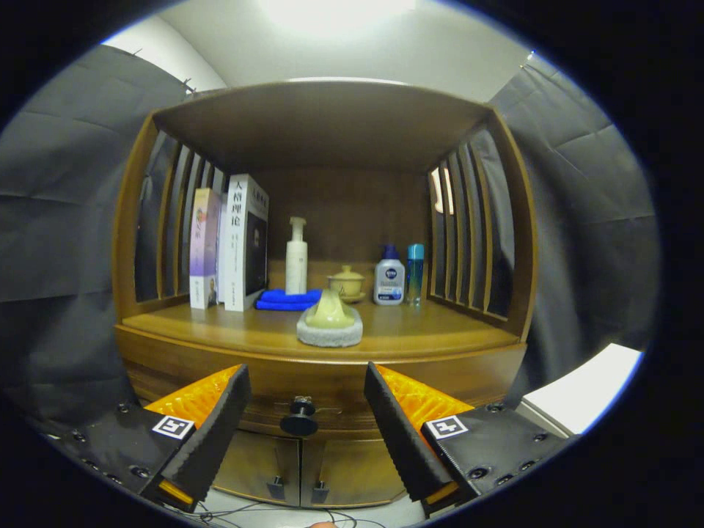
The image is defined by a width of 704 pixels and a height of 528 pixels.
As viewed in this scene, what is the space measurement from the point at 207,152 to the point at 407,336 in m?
0.55

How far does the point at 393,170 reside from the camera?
56.7 cm

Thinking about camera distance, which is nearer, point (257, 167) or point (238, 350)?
point (238, 350)

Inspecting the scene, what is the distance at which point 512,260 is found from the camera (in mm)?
290

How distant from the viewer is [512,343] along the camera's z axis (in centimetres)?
23.9

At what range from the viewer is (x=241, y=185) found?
0.36m

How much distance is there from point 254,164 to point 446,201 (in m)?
0.46

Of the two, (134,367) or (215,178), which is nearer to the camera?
(134,367)

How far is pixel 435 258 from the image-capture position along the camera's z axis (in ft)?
1.81

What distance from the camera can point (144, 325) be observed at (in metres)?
0.21

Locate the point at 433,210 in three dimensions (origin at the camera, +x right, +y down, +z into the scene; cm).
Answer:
(20.4, -15.1, 55.5)

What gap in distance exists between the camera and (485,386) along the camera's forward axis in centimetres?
22.4

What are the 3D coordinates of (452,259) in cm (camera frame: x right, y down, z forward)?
(21.0, -1.1, 46.8)

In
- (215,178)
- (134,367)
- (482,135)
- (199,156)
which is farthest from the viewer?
(215,178)

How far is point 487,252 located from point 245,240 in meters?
0.39

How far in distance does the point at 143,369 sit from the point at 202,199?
1.074 ft

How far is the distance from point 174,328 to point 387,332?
272 millimetres

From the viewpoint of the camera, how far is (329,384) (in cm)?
20.8

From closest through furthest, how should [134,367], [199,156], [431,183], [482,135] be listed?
[134,367] → [482,135] → [199,156] → [431,183]

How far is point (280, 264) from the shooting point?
1.796 feet

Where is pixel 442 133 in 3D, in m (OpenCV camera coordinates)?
(0.180, -0.276, 0.364)

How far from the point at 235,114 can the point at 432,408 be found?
18.33 inches

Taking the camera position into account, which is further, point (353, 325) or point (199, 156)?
point (199, 156)
